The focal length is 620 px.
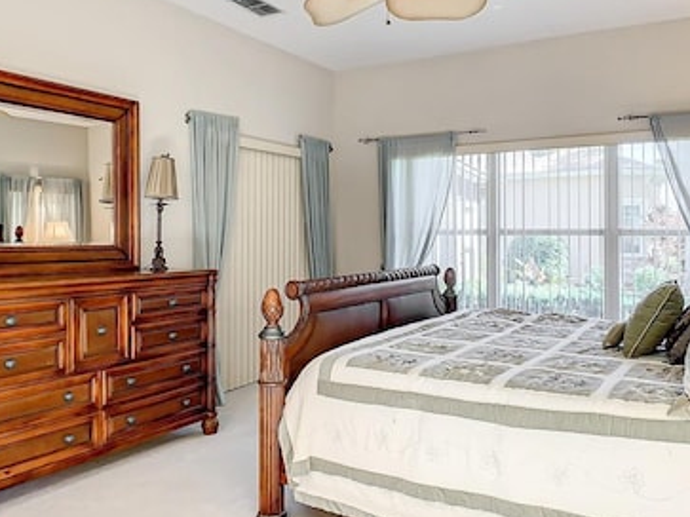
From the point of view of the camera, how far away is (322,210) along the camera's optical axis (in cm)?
595

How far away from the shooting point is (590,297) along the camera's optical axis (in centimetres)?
509

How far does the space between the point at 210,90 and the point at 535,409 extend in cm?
359

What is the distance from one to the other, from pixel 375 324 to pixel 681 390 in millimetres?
1630

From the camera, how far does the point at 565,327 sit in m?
3.49

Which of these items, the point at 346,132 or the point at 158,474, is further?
the point at 346,132

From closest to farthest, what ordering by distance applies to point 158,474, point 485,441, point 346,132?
point 485,441 → point 158,474 → point 346,132

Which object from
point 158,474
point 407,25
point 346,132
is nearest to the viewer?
point 158,474

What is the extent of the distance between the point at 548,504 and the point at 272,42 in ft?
14.3

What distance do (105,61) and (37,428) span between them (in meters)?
2.28

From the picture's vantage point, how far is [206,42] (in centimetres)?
468

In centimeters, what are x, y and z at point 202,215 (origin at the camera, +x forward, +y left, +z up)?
(460, 106, 32)

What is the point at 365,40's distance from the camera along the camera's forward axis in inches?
206

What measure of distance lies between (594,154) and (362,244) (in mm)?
2237

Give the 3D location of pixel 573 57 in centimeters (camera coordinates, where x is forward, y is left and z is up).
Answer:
(502, -185, 163)

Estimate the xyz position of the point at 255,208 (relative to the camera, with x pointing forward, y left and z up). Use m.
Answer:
(5.30, 0.76, 0.43)

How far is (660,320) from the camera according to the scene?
274 cm

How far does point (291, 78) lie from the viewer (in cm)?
561

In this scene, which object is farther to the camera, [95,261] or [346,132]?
[346,132]

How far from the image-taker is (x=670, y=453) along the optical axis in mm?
1889

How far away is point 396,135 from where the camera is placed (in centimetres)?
586

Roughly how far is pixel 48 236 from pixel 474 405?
264 cm
